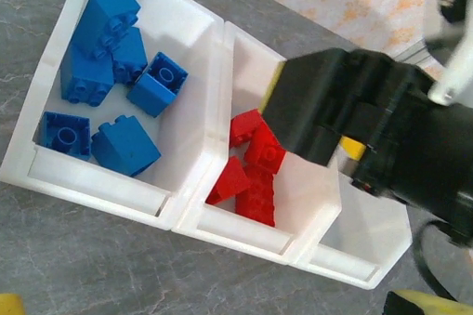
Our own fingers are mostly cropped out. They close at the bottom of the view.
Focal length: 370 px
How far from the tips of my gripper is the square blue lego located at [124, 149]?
18.8 cm
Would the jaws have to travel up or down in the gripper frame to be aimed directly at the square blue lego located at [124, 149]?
down
